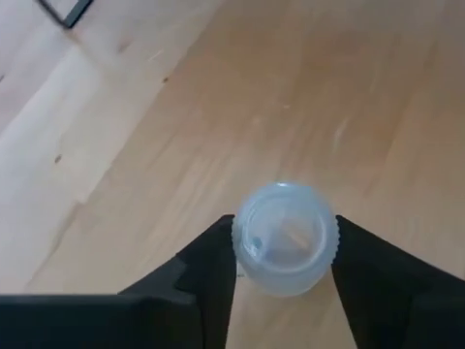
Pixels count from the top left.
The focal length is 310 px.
1. In 3D, how far are the fingertips from the pale translucent medicine bottle, in inches?
0.5in
